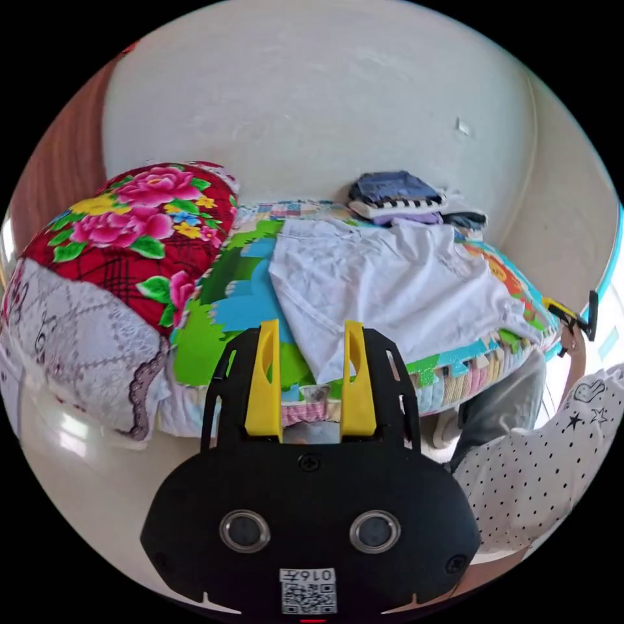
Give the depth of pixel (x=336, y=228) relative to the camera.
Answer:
0.558 metres.
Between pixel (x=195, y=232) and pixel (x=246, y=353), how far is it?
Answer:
0.424 metres.
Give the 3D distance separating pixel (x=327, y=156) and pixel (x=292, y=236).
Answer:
0.554 metres.
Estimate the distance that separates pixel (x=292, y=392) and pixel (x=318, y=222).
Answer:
0.533 metres.
